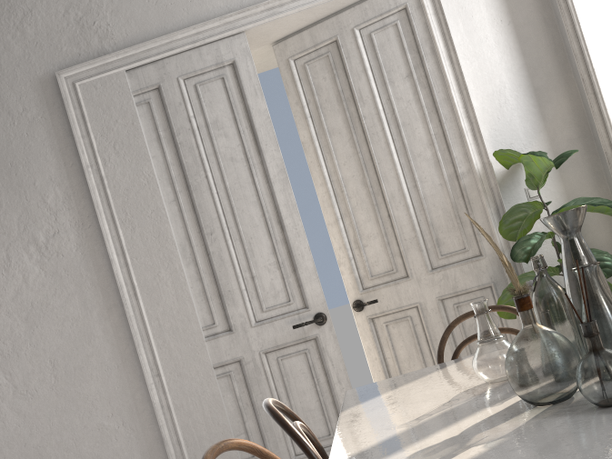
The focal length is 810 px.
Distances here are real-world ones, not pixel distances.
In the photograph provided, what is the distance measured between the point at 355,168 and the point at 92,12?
1.92 meters

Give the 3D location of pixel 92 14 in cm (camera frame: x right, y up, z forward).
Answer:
(-134, 134, 511)

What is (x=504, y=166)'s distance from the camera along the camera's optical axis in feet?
15.7

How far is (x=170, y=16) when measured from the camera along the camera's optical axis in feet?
16.6

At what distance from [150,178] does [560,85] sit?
8.32 ft

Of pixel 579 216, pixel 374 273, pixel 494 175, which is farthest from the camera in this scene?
pixel 374 273

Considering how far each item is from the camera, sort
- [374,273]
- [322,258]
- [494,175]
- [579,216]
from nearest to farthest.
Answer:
[579,216], [494,175], [374,273], [322,258]

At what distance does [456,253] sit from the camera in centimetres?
496

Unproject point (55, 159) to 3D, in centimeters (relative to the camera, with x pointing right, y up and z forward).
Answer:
(-158, 44, 508)

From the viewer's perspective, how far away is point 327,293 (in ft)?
153

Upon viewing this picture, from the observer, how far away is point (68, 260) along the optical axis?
16.5 feet

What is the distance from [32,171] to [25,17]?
0.97m

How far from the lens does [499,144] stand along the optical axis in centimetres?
485

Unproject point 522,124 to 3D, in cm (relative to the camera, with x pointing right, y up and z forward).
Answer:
(129, 62, 485)

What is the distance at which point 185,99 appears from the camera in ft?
16.6

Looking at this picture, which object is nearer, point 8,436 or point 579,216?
point 579,216

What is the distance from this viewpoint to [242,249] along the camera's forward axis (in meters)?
4.99

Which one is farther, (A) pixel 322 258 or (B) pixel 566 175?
(A) pixel 322 258

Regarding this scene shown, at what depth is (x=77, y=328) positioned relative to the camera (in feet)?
16.4

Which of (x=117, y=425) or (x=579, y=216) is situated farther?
(x=117, y=425)

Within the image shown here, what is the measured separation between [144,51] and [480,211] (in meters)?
2.29

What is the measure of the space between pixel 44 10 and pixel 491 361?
13.4 ft

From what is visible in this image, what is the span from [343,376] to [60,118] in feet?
7.84
